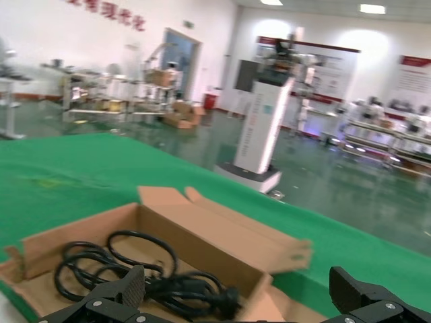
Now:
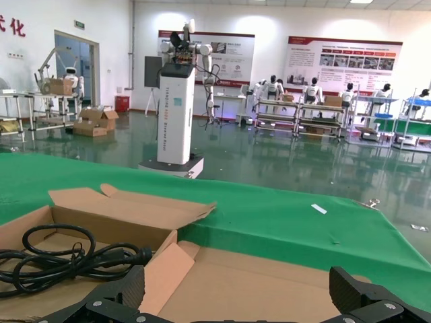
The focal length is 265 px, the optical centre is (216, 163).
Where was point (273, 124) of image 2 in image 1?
[361, 150]
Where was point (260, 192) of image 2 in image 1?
[362, 239]
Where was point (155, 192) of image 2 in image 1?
[239, 209]
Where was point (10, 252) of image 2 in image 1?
[94, 248]
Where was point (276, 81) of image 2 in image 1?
[375, 103]
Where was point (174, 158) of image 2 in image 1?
[252, 166]
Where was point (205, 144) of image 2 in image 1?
[282, 156]
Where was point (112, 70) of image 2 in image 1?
[208, 69]
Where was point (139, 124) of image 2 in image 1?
[221, 124]
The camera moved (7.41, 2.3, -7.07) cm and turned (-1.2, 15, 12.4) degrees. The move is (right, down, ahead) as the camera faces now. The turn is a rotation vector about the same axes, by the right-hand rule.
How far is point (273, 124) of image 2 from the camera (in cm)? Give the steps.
Match in image 1: (361, 150)
Lens distortion: small
Without the rotation = (361, 150) rotated by (1.2, -15, -12.4) degrees = (275, 125)
Disparity in x = 275 - 273 = 2 px, too small to triangulate
Depth by eye ~ 612.6 cm
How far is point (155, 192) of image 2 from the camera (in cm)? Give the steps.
Match in image 1: (239, 209)
Lens distortion: small
Without the rotation = (239, 209) rotated by (1.2, -15, -12.4) degrees = (179, 205)
Disparity in x = 179 - 155 = 24 px
Pixels from centre = 179 - 216 = -37 px
Depth = (focal length * move right - pixels from centre * move ahead) / disparity = (265 * 7.41 - (-37) * (-7.07)) / 24 = (1963.65 - 261.59) / 24 = 1702.06 / 24 = 70.9 cm
